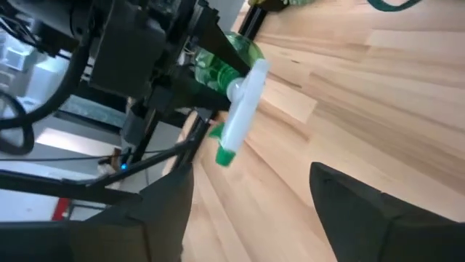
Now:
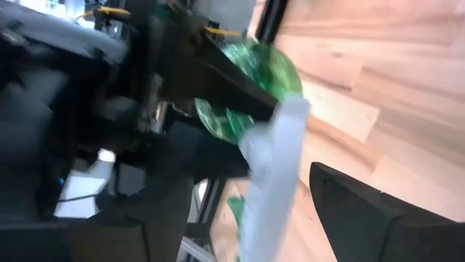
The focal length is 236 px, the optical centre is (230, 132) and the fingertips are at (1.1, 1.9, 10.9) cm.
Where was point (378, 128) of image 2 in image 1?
[315, 113]
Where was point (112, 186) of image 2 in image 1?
[147, 100]
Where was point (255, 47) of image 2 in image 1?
[240, 37]
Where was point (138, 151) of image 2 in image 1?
[168, 81]
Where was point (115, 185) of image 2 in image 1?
[148, 99]
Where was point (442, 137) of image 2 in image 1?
[352, 120]
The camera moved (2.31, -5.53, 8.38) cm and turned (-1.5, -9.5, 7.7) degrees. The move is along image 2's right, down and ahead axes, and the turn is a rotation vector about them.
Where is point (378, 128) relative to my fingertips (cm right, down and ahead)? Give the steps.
In image 1: (315, 113)
Lens distortion: small
With the camera's turn undone = (315, 113) rotated by (1.5, 9.5, -7.7) degrees = (359, 90)
Shift in y = 90 − 128 = -38 px
Pixels from centre = 90 − 132 = -42 px
Depth = (focal length × move down − pixels from centre × move ahead) / shift = (236 × (-5.53) − (-42) × 8.38) / (-38) = (-1305.08 − (-351.96)) / (-38) = -953.12 / (-38) = 25.1 cm
Right of the camera ≈ 16.0 cm
Down from the camera ≈ -0.5 cm
From the fingertips = (right, down, depth) − fingertips = (16.0, -0.5, 25.1) − (1.1, 1.9, 10.9) = (14.9, -2.4, 14.2) cm
If I closed now, would that point be between the fingertips? no
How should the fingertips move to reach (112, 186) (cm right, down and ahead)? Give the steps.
In image 1: (147, 100)
Lens distortion: small
With the camera's turn undone = (147, 100) rotated by (1.5, 9.5, -7.7) degrees = (185, 104)
Shift in y = 104 − 186 = -82 px
Pixels from centre = 104 − 132 = -28 px
Depth = (focal length × move down − pixels from centre × move ahead) / shift = (236 × (-5.53) − (-28) × 8.38) / (-82) = (-1305.08 − (-234.64)) / (-82) = -1070.44 / (-82) = 13.1 cm
Right of the camera = (x − centre x) × depth / focal length = (112 − 230) × 13.1 / 236 = -6.5 cm
Down from the camera = (y − centre y) × depth / focal length = (186 − 132) × 13.1 / 236 = 3.0 cm
From the fingertips = (right, down, depth) − fingertips = (-6.5, 3.0, 13.1) − (1.1, 1.9, 10.9) = (-7.6, 1.1, 2.2) cm
If I closed now, would that point be between the fingertips? no
